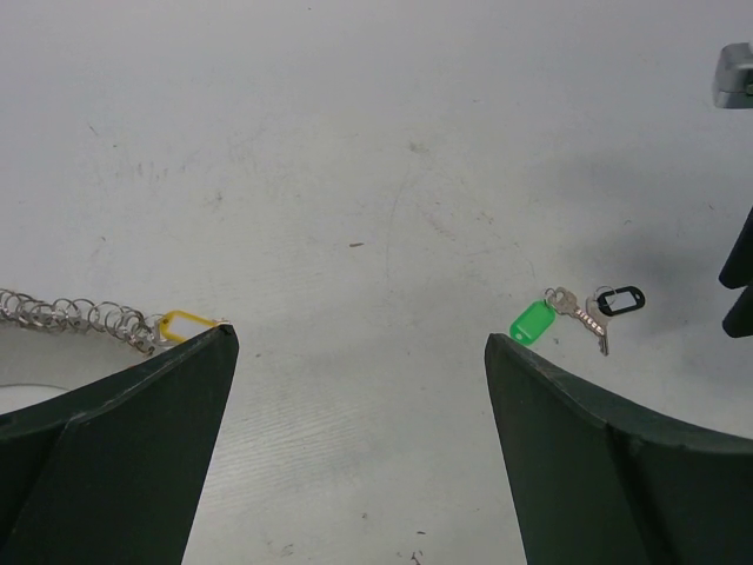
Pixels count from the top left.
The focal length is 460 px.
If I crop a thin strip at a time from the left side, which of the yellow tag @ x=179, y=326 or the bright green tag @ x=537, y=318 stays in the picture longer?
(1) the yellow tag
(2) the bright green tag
(2) the bright green tag
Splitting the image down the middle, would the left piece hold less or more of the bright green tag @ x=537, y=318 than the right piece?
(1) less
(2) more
(1) less
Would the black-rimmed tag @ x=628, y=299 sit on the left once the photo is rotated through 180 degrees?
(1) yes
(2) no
(1) yes
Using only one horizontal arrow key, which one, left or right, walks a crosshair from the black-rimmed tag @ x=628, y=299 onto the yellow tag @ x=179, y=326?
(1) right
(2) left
(2) left
